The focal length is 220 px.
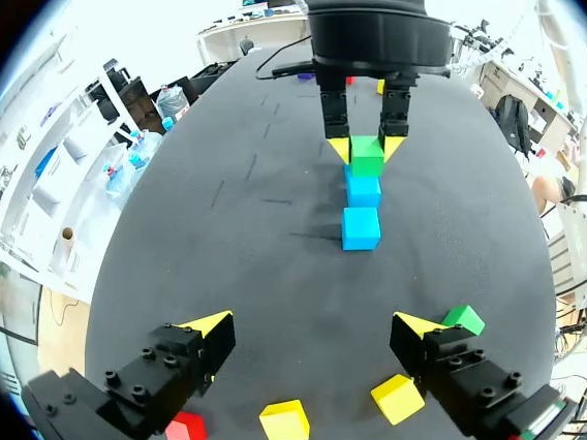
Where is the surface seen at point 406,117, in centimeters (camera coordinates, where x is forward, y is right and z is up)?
(15.3, 9.4, 9.1)

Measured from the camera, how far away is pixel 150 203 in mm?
267

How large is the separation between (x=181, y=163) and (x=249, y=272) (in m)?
0.213

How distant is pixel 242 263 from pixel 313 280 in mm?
72

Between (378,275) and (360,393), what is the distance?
0.111 metres

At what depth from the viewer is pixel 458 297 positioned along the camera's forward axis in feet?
0.524

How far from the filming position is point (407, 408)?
99mm

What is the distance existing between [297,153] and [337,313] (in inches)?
7.78

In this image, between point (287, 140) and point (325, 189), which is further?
point (287, 140)

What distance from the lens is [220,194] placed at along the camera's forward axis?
25.5cm

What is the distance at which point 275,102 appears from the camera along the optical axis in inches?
13.71

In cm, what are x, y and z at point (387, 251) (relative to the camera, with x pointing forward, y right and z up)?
(19.5, 9.0, -3.0)

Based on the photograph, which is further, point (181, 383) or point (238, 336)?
point (238, 336)

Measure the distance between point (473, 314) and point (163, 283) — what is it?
1.021 ft

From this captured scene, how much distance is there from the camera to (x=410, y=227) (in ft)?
0.669

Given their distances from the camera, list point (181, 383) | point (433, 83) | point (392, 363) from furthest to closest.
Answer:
point (433, 83) > point (392, 363) > point (181, 383)

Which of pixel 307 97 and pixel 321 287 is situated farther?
pixel 307 97

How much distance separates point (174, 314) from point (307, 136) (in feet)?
0.904

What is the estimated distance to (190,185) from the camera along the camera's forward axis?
271 mm

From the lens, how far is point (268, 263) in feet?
0.670

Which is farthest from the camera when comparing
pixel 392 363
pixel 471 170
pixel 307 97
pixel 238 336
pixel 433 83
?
pixel 433 83

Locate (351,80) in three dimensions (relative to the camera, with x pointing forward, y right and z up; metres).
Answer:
(0.360, 0.109, 0.284)

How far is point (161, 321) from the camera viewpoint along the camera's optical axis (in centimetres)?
18.4
